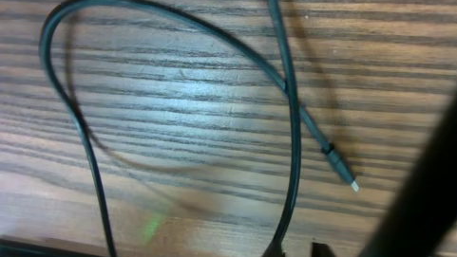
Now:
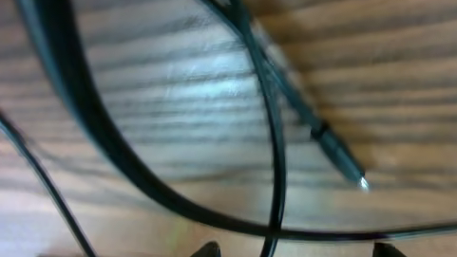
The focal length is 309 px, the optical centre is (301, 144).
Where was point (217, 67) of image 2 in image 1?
[225, 121]
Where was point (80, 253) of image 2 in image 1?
[49, 237]
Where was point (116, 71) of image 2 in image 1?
[156, 110]
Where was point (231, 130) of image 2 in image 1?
[224, 157]
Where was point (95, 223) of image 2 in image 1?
[83, 210]
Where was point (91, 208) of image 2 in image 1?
[87, 197]
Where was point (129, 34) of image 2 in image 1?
[175, 93]
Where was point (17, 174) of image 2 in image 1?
[31, 162]
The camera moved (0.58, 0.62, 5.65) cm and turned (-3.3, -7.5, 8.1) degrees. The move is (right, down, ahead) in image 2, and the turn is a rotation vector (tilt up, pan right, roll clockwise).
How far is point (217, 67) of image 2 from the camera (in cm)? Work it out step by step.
In image 1: (225, 121)
Lens distortion: small
Corrected for the turn = (225, 121) rotated by (3.3, 7.5, -8.1) degrees = (263, 112)
Disparity in x = 263 - 217 = 46 px
Pixels from centre = 263 - 301 = -38 px
Depth = (focal length × move right - pixels from centre × move ahead) / disparity = (309 × 0.58 - (-38) × 5.65) / 46 = (179.22 - (-214.7)) / 46 = 393.92 / 46 = 8.6 cm
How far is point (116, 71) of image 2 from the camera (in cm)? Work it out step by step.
In image 1: (156, 110)
Lens distortion: small
Corrected for the turn = (156, 110) rotated by (3.3, 7.5, -8.1) degrees = (198, 111)
Disparity in x = 198 - 116 = 82 px
Pixels from centre = 198 - 301 = -103 px
Depth = (focal length × move right - pixels from centre × move ahead) / disparity = (309 × 0.58 - (-103) × 5.65) / 82 = (179.22 - (-581.95)) / 82 = 761.17 / 82 = 9.3 cm
